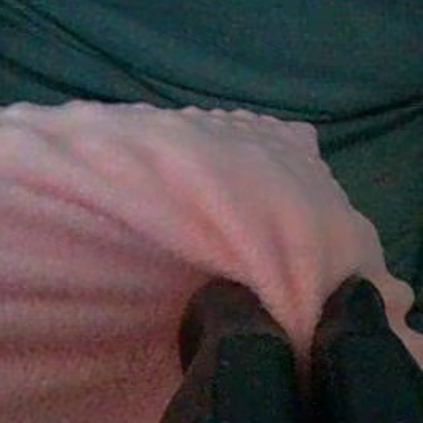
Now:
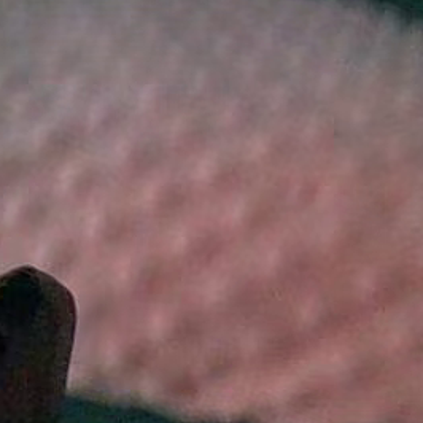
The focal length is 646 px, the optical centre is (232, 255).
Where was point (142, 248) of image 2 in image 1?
out of view
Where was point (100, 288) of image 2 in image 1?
out of view
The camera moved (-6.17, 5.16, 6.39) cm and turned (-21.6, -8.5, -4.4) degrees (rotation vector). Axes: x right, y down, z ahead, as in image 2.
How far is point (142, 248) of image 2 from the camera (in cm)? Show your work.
Match in image 1: out of view, so can't triangulate
Depth ≈ 18.3 cm
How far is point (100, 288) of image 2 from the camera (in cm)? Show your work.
Match in image 1: out of view, so can't triangulate
Depth ≈ 18.0 cm
